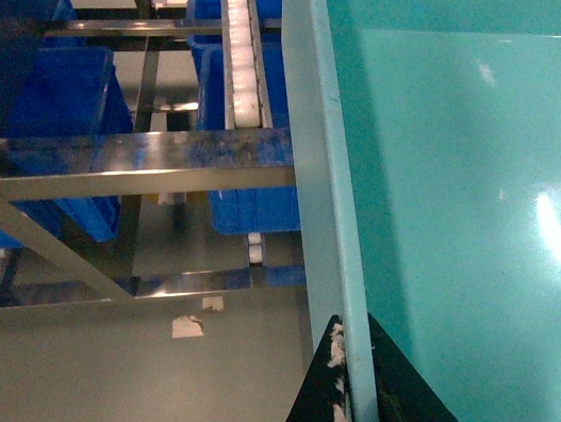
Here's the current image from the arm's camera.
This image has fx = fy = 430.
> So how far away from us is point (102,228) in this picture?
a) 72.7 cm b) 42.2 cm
a
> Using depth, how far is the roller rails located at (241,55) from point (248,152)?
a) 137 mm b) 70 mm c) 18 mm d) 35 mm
a
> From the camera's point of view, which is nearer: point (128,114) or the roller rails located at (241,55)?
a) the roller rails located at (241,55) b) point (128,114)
a
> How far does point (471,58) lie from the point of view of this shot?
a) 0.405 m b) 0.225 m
b
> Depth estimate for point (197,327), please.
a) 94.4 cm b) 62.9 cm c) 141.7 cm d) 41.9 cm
a
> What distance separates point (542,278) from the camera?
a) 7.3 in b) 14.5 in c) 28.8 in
a
